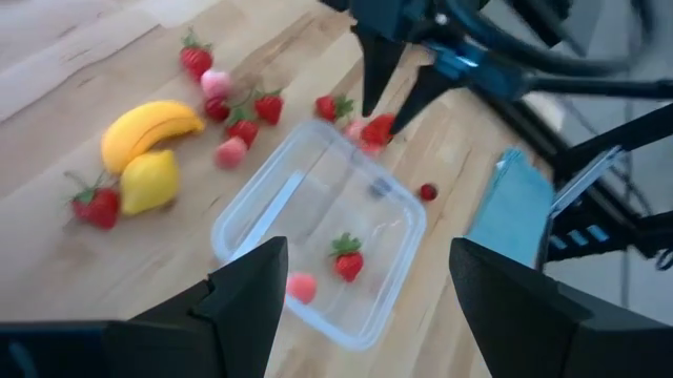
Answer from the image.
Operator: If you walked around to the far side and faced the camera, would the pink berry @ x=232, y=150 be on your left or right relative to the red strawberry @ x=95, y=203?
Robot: left
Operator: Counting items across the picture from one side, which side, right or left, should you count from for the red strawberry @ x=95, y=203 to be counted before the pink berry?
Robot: left
